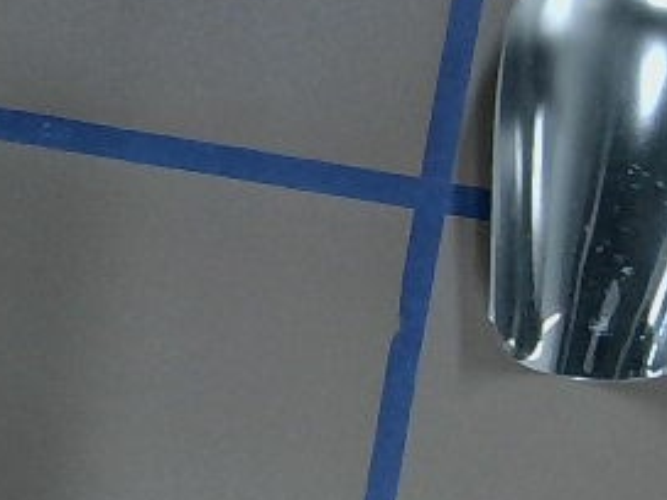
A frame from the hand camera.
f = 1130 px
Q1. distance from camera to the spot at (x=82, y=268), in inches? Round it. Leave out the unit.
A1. 14

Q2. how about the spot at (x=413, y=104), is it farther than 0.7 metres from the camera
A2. no

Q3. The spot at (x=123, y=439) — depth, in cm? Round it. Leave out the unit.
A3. 35

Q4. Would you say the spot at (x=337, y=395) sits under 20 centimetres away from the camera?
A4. no

